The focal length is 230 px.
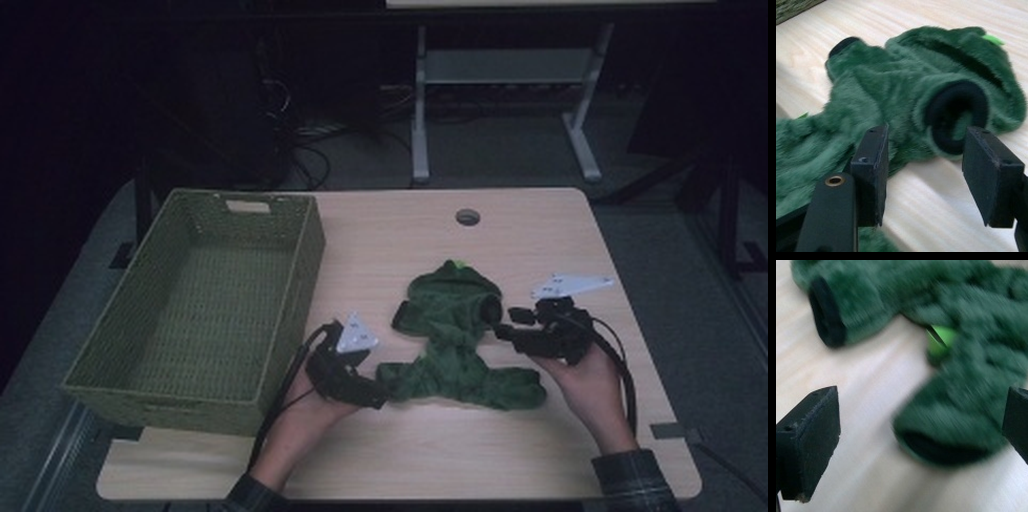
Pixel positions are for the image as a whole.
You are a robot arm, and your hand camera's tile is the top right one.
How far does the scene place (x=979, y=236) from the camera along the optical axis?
15.4 centimetres

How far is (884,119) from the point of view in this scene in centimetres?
16.9

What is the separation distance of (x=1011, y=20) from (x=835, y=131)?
254mm

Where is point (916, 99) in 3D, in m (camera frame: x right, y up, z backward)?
(0.010, 0.019, -0.159)

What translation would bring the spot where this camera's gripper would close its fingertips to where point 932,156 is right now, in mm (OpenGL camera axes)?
(15, -19, -72)

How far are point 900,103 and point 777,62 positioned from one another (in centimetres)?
19.4

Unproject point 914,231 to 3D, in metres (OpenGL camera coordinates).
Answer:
(0.008, -0.074, -0.159)

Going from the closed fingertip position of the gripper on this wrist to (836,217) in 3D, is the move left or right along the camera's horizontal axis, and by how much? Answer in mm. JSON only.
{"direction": "left", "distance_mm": 26}

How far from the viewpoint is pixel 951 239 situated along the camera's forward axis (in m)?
0.154

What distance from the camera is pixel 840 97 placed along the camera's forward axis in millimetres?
171

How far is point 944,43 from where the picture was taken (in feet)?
0.755

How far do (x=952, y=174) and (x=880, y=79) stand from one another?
0.312ft

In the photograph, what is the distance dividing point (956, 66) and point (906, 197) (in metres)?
0.140

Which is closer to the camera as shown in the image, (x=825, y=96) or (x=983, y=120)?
(x=983, y=120)

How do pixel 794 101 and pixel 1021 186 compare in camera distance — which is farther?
pixel 794 101

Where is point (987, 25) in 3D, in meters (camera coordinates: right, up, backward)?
(0.105, 0.123, -0.279)

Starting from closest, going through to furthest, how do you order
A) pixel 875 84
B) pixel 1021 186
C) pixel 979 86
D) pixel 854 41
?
pixel 1021 186 < pixel 979 86 < pixel 875 84 < pixel 854 41

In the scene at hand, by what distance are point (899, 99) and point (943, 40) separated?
8.7 cm

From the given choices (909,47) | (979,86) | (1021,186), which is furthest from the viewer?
(909,47)

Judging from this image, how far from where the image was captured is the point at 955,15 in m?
0.296

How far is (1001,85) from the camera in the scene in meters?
0.211

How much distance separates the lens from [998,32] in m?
0.270

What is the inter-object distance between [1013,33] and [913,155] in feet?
0.662

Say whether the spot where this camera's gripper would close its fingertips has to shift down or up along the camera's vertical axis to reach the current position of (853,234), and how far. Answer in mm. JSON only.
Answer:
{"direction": "down", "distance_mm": 18}

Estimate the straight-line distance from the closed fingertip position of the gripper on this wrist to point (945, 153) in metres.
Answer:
0.047

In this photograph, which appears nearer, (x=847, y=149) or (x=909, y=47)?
(x=847, y=149)

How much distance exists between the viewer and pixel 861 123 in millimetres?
164
